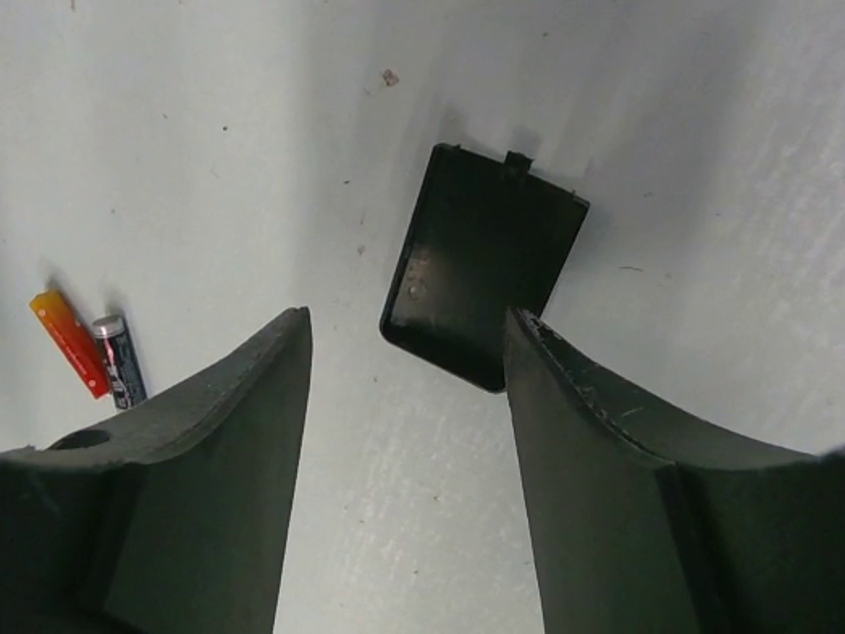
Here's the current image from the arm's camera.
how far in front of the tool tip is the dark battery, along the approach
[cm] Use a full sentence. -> Ignoring sideways offset, the dark battery is ahead of the fingertips along the gripper's axis by 3.4 cm.
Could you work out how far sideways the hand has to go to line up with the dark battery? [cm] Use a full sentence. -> The lateral shift required before the jaws line up with the dark battery is 10.3 cm to the left.
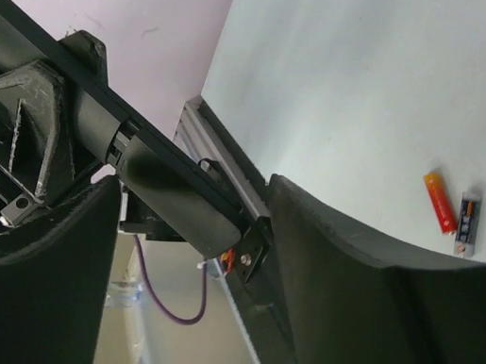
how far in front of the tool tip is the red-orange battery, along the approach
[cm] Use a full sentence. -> Ignoring sideways offset, the red-orange battery is ahead of the fingertips along the gripper's axis by 6.1 cm.
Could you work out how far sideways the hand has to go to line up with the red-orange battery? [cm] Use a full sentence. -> The lateral shift required before the jaws line up with the red-orange battery is 17.0 cm to the right.
